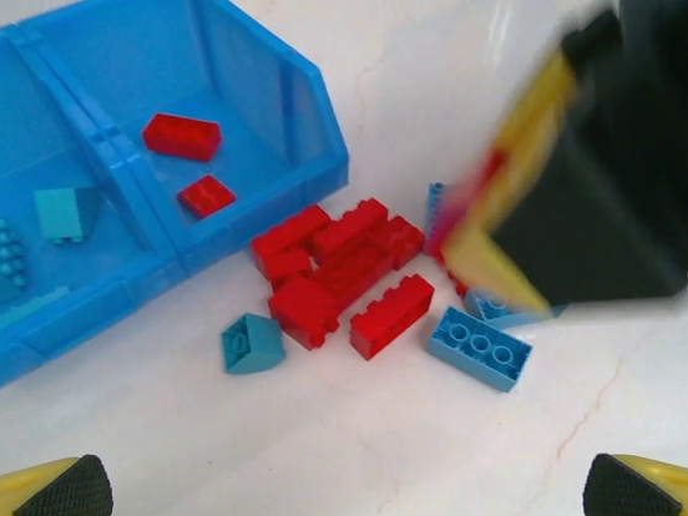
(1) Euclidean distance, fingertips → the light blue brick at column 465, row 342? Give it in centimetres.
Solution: 26.1
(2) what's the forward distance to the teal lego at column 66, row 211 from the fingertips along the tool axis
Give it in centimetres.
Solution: 30.8
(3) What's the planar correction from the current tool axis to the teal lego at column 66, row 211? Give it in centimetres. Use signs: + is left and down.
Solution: (21.9, 3.3)
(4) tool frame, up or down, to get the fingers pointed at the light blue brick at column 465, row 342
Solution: down
